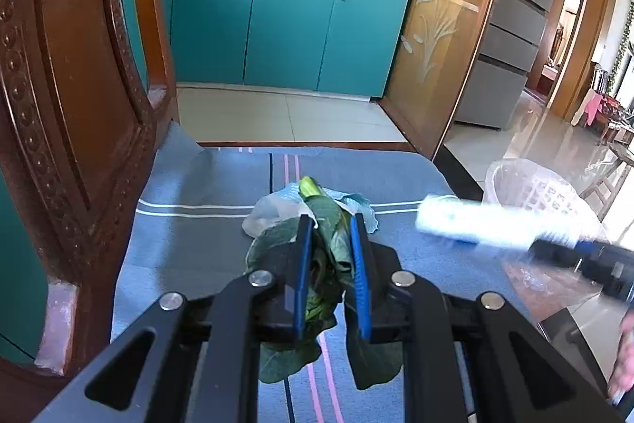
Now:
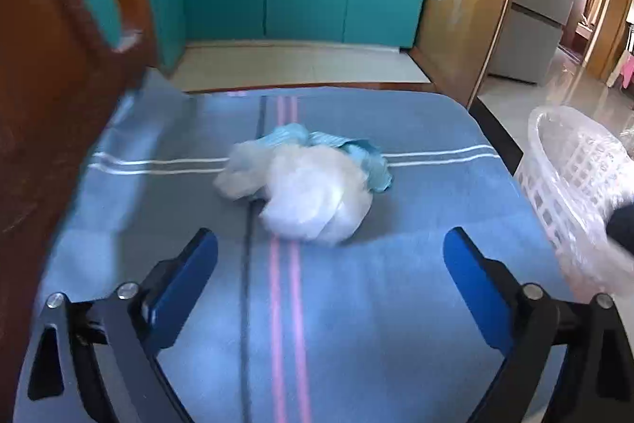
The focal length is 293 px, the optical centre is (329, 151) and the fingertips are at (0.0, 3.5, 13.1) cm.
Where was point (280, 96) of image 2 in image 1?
[285, 155]
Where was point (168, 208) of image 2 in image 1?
[203, 246]
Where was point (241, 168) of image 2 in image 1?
[264, 215]
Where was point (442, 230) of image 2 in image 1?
[419, 262]
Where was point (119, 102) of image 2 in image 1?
[155, 152]
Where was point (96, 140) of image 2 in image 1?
[144, 186]
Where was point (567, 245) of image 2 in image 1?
[518, 270]
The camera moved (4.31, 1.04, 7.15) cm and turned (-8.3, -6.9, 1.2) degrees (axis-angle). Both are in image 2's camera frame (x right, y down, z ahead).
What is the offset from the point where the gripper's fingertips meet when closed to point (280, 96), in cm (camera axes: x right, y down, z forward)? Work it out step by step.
In image 1: (285, 155)
Lens distortion: small
Without the rotation = (285, 155) rotated by (8.3, 6.9, -1.2) degrees = (320, 113)
Disparity in x = 320 - 280 = 40 px
Pixels from centre = 320 - 329 = -9 px
Depth = (focal length * move right - pixels from centre * move ahead) / disparity = (293 * 4.31 - (-9) * 7.15) / 40 = (1262.83 - (-64.35)) / 40 = 1327.18 / 40 = 33.2 cm
Right of the camera = (x - centre x) * depth / focal length = (280 - 329) * 33.2 / 293 = -5.6 cm
Down from the camera = (y - centre y) * depth / focal length = (96 - 151) * 33.2 / 293 = -6.2 cm
Offset = (right, down, depth) - fingertips = (-5.6, -6.2, 33.2) - (0.0, 3.5, 13.1) = (-5.6, -9.7, 20.1) cm
Between the fingers? no
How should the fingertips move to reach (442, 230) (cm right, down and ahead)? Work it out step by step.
In image 1: (419, 262)
Lens distortion: too large to triangulate
Depth by eye ~ 22.5 cm
Right of the camera ~ 9.4 cm
Down from the camera ~ 6.6 cm
Offset = (right, down, depth) - fingertips = (9.4, 6.6, 22.5) - (0.0, 3.5, 13.1) = (9.4, 3.1, 9.4) cm
Between the fingers? no
